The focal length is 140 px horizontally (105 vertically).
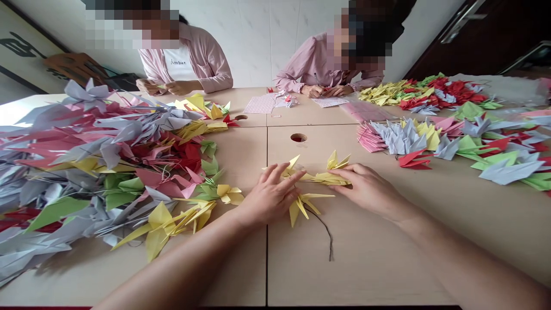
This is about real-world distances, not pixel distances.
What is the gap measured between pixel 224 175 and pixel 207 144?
0.150 m

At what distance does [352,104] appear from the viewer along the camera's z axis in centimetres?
57.8

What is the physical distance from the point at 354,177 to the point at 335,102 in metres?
0.529

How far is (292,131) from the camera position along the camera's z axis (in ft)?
1.547

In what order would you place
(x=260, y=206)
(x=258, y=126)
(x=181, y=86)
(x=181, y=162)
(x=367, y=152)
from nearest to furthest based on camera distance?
(x=260, y=206) → (x=181, y=162) → (x=367, y=152) → (x=258, y=126) → (x=181, y=86)

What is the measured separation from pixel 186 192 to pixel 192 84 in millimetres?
754

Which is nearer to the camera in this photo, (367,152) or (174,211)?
(174,211)

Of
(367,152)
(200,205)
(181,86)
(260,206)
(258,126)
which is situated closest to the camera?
(260,206)

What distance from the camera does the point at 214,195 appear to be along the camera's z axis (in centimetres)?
28.5

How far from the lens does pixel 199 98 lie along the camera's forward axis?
614mm

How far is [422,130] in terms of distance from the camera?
400mm

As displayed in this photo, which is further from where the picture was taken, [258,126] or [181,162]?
[258,126]

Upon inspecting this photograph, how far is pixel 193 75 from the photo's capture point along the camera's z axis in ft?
2.441

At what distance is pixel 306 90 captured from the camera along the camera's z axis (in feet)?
2.229

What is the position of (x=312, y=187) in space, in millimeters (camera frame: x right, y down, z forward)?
(95, 94, 308)

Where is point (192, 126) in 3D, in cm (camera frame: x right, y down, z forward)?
(-20.8, -10.3, 36.1)

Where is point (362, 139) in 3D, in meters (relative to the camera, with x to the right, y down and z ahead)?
(0.283, -0.066, 0.418)

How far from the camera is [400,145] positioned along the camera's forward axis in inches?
14.93

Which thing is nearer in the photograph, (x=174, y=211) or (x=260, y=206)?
(x=260, y=206)

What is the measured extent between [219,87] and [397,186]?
963 millimetres

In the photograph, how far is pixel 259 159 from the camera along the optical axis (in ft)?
1.235

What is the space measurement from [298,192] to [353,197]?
0.097m

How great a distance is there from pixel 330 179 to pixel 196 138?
0.409 m
